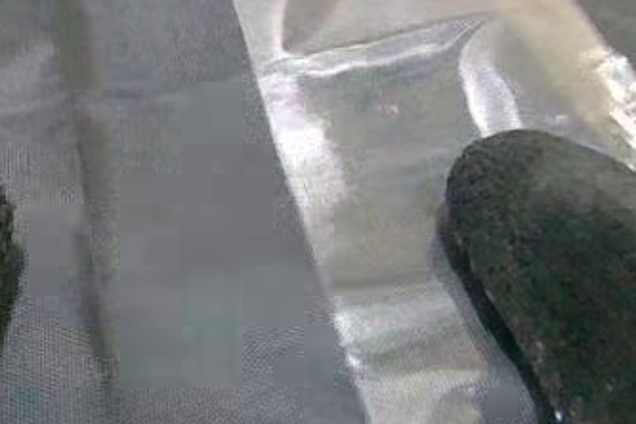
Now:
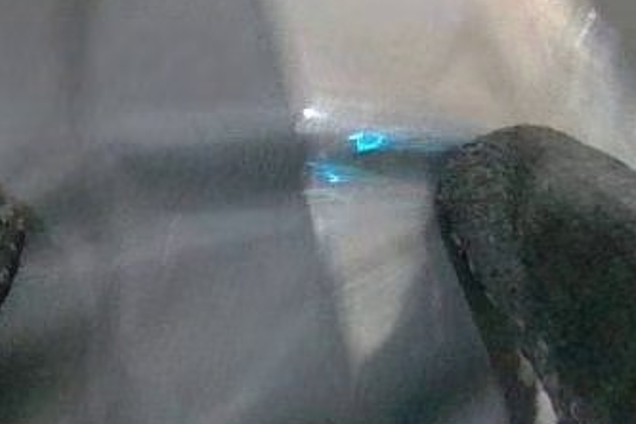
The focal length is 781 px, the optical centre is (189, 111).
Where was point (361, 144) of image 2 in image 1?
moved
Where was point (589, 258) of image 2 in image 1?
on the gripper
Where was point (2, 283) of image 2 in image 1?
on the gripper
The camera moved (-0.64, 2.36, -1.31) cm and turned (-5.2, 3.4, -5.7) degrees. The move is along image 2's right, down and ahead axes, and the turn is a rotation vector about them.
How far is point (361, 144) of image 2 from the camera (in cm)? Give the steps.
Same point in image 1: it moved, so can't triangulate
Depth by eye ≈ 11.4 cm
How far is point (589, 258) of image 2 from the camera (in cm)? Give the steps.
Same point in image 1: it moves with the camera, so can't triangulate
Depth by eye ≈ 7.5 cm
